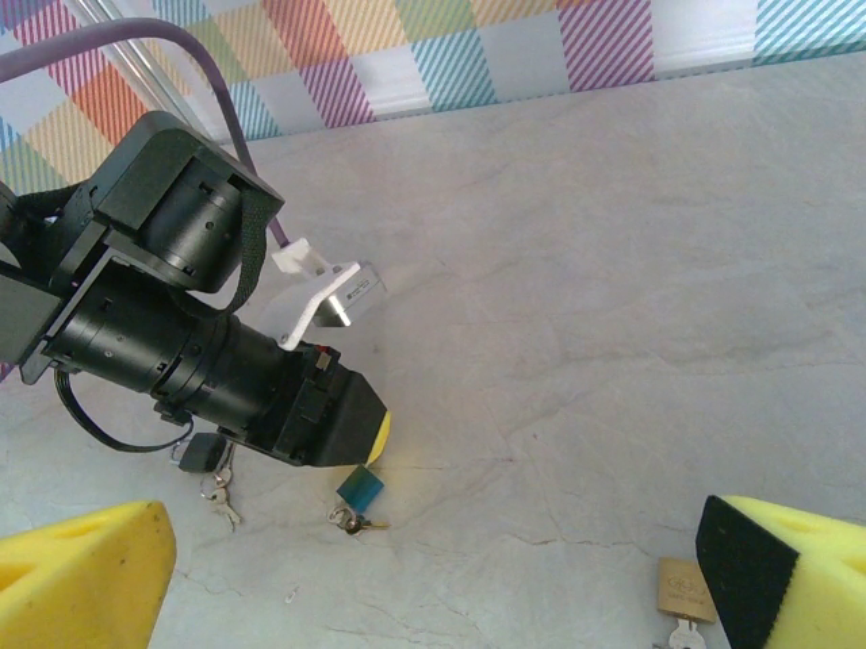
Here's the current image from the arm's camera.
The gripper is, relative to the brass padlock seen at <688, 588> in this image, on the left.
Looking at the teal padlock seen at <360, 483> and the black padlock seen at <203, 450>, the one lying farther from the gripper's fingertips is the black padlock.
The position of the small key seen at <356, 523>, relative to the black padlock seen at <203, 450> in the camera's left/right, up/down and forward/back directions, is 0.129 m right, 0.029 m down and 0.074 m back.
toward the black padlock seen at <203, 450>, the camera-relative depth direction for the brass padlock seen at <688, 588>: farther
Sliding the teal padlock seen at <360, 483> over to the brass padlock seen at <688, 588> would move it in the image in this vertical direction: down.
